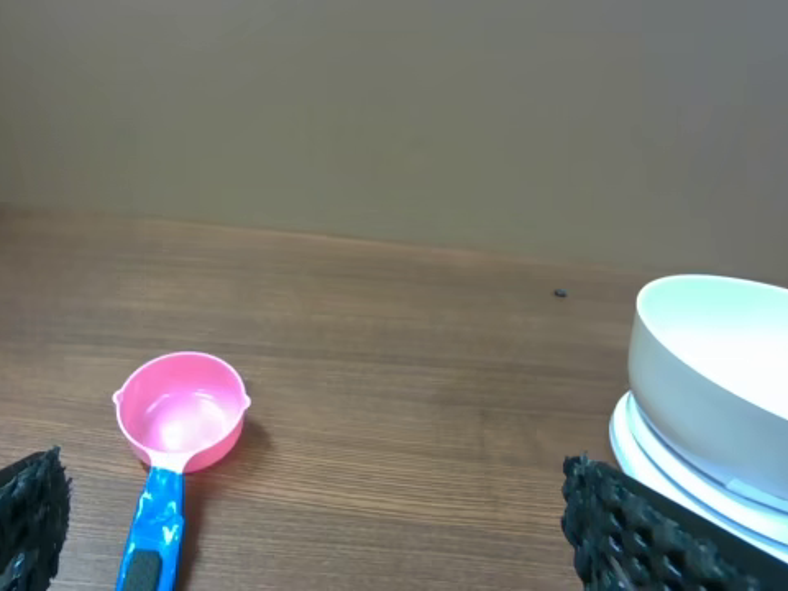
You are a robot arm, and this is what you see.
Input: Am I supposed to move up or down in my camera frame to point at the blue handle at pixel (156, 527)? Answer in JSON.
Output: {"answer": "down"}
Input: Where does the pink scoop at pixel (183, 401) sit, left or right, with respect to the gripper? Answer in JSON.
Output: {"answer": "left"}
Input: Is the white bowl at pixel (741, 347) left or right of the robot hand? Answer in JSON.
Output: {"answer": "right"}
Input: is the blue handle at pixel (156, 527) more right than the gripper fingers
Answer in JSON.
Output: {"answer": false}
